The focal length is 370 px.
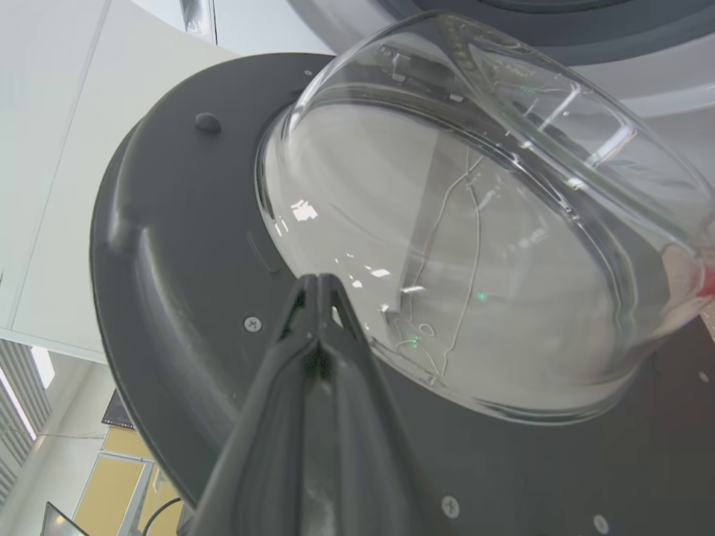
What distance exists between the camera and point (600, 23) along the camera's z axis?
36.8 centimetres

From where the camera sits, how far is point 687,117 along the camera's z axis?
0.389 metres

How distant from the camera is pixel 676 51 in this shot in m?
0.331

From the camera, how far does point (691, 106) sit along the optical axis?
37.5cm

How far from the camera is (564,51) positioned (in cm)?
38.9

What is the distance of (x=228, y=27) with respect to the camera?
389mm

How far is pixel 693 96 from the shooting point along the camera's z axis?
0.367 meters

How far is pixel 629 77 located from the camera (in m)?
0.370

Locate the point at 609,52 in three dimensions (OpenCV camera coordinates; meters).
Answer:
(0.234, -0.201, 0.359)

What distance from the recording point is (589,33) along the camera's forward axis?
14.80 inches
